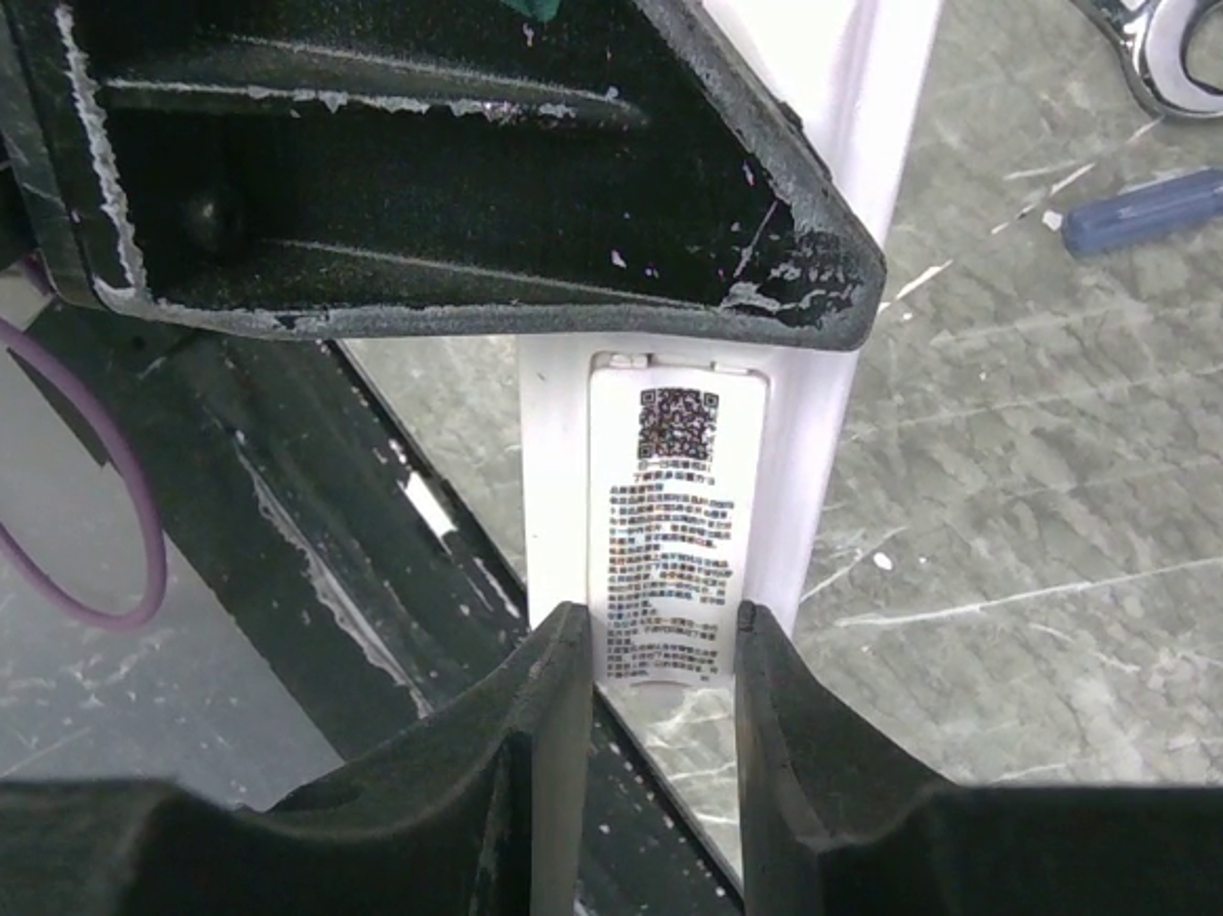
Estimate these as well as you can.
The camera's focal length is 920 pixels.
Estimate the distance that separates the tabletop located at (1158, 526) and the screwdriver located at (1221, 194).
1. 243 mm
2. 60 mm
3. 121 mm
3.
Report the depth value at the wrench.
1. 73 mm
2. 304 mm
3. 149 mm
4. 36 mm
2.
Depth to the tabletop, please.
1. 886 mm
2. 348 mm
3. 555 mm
2.
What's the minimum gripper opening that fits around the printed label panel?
24 mm
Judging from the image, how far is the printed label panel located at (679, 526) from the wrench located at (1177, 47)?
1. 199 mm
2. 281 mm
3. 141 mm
2.
